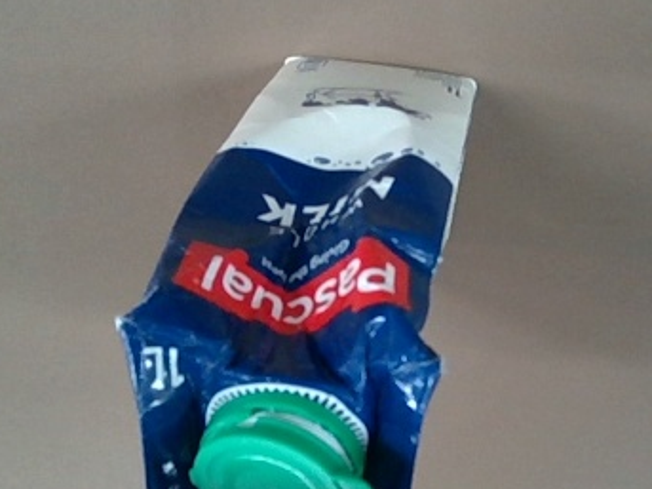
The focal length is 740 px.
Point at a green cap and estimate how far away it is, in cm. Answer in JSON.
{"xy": [278, 467], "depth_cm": 12.8}
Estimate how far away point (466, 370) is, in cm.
35.3
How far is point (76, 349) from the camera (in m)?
0.379
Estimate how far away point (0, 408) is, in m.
0.410
